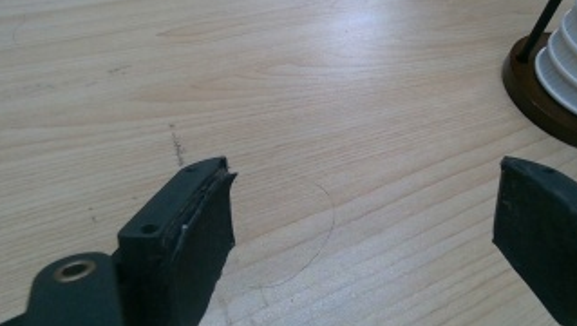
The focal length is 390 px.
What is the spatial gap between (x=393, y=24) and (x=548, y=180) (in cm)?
22.8

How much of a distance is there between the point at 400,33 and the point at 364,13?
0.033 meters

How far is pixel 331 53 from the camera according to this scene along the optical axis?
256 mm

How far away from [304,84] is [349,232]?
100 millimetres

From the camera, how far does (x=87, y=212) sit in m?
0.181

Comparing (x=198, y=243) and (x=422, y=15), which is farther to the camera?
(x=422, y=15)

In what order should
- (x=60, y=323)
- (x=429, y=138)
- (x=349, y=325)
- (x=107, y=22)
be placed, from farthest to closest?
1. (x=107, y=22)
2. (x=429, y=138)
3. (x=349, y=325)
4. (x=60, y=323)

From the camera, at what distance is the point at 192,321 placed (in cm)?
7.6

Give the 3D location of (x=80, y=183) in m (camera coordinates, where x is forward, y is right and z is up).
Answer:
(0.189, -0.096, -0.010)

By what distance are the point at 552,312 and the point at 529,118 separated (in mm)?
189

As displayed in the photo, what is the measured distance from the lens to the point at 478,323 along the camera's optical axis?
0.515ft

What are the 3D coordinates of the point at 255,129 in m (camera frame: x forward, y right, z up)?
(0.214, -0.017, 0.018)

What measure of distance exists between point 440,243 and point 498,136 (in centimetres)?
8.5

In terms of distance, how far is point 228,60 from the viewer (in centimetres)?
24.6

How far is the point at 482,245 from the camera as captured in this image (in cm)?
17.8

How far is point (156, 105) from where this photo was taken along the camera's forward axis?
0.221 metres

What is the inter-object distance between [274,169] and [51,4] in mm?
198

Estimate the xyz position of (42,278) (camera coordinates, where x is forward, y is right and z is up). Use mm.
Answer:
(64, -38, -18)

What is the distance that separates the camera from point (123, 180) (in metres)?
0.191

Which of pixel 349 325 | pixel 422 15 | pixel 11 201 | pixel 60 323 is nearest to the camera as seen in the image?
pixel 60 323

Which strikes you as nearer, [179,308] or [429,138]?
[179,308]

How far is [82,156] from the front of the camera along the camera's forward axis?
0.651 ft

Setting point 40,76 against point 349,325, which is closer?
point 349,325
